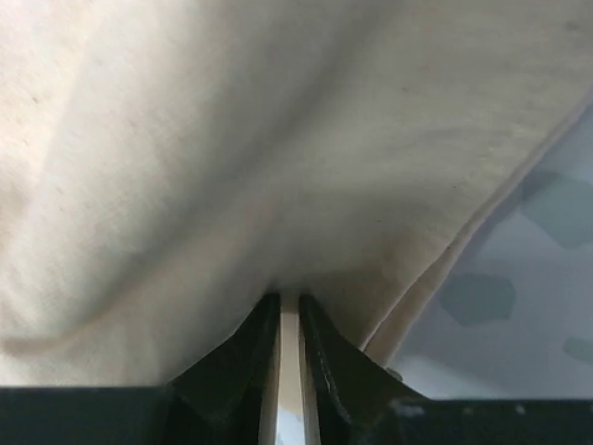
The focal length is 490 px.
Q: Which is more close to camera, the point at (159, 317) or the point at (320, 380)?
A: The point at (320, 380)
Q: Give me the range from the camera to the point at (126, 115). In millimetres, please.
A: 96mm
Q: Estimate the depth separation of the point at (356, 237) relative to the point at (431, 71). In millimetres, please.
A: 21mm
